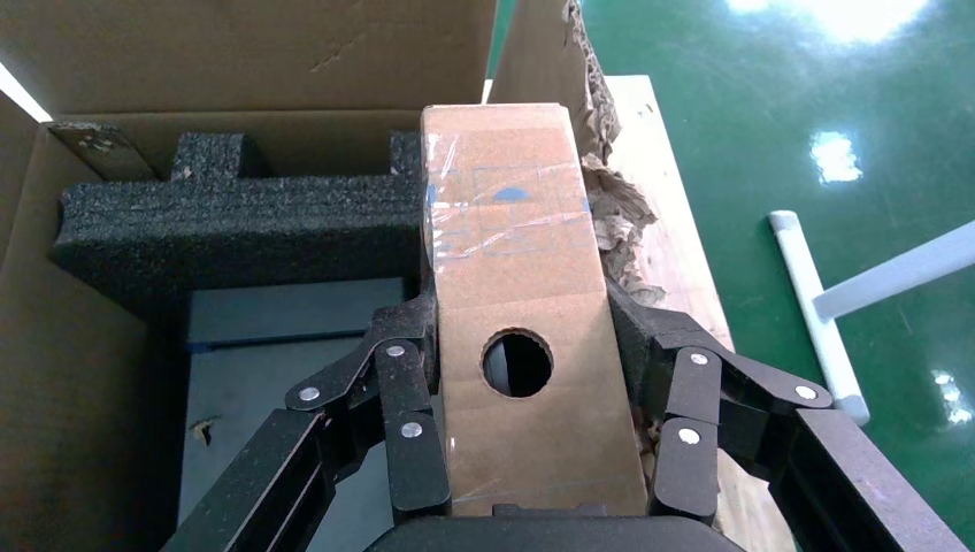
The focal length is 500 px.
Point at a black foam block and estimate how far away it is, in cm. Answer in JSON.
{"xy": [228, 227], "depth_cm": 31.8}
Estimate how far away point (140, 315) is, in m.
0.396
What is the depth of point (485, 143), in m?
0.162
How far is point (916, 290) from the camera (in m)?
1.288
